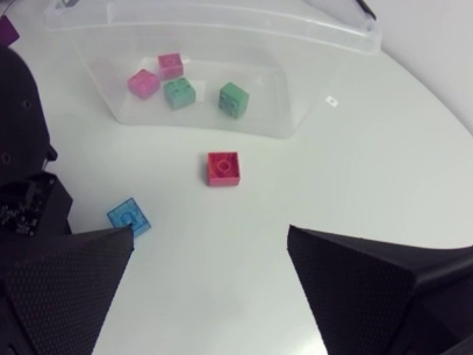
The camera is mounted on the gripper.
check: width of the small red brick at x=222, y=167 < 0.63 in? no
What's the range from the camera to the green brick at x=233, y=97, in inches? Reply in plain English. The camera sees the green brick at x=233, y=97 at a depth of 10.2 in.
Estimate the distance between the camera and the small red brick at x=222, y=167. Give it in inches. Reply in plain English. From the lens, the small red brick at x=222, y=167 is about 11.1 in away.
